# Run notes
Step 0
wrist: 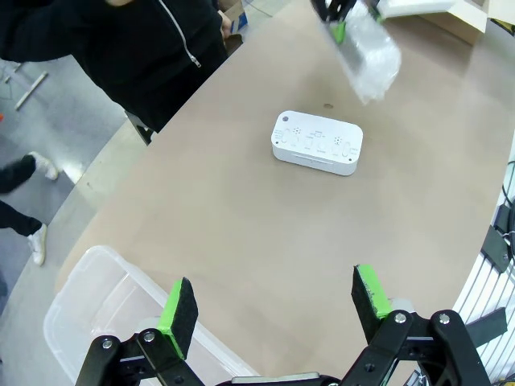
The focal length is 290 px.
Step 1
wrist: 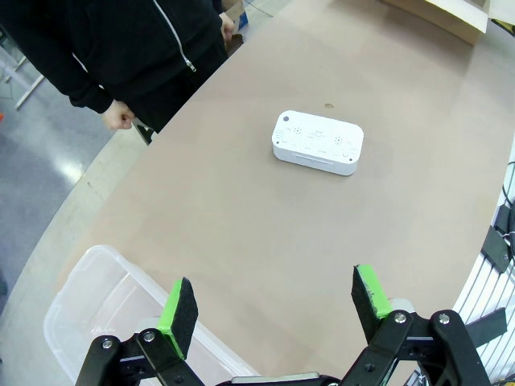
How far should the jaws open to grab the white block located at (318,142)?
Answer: 8.3 cm
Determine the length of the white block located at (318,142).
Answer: 13.8 cm
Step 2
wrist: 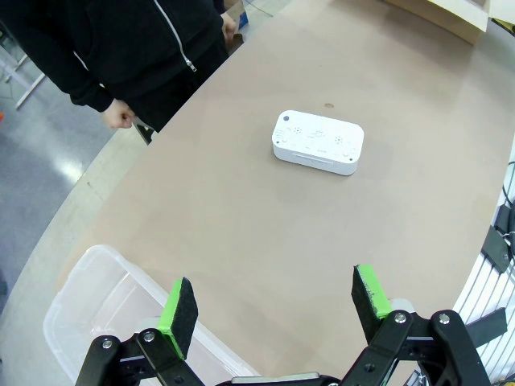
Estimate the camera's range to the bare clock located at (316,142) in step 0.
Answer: 42.4 cm
